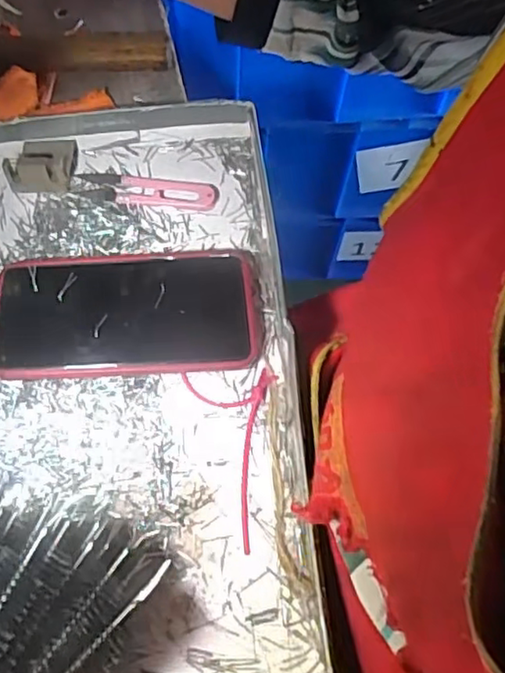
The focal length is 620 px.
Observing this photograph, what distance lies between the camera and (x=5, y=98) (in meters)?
0.426

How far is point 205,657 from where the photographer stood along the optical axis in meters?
0.334

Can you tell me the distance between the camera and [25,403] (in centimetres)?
36.2

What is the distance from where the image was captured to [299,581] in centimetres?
34.8

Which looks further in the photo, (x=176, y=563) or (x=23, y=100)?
(x=23, y=100)

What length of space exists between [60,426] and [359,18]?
279 millimetres

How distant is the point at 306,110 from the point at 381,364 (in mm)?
448

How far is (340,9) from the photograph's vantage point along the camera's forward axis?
31.0 centimetres

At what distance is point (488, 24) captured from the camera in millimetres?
266

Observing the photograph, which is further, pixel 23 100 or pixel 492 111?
pixel 23 100

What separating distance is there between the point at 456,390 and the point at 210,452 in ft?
0.543

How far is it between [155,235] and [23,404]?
0.140 m

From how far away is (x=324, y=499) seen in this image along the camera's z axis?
31.8 centimetres

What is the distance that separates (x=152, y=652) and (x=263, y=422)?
128mm

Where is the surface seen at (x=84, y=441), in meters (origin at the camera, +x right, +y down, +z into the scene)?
(-0.099, 0.059, 0.363)

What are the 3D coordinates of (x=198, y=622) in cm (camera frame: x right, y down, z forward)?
(-3.0, 14.1, 33.8)

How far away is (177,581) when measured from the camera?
1.125ft

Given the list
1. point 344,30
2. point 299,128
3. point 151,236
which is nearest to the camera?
point 344,30

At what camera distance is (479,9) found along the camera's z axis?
26.4cm

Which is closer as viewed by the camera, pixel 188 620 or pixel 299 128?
pixel 188 620

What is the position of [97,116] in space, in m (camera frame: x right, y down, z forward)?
(-0.112, -0.159, 0.422)

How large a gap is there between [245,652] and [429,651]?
0.314 feet

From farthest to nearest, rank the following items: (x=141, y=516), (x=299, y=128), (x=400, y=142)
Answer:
(x=400, y=142), (x=299, y=128), (x=141, y=516)
